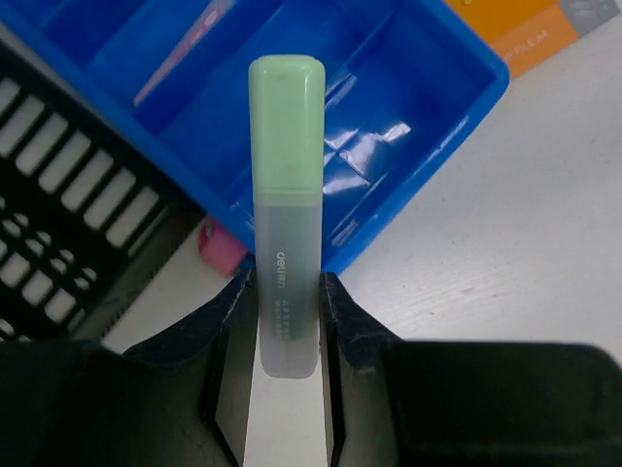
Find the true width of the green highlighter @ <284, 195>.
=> 2.3 centimeters.
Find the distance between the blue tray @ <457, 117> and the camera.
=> 26.3 centimeters.
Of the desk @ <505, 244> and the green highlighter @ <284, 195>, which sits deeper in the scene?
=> The desk.
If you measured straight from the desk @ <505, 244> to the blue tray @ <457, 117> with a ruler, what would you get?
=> 13.4 centimeters.
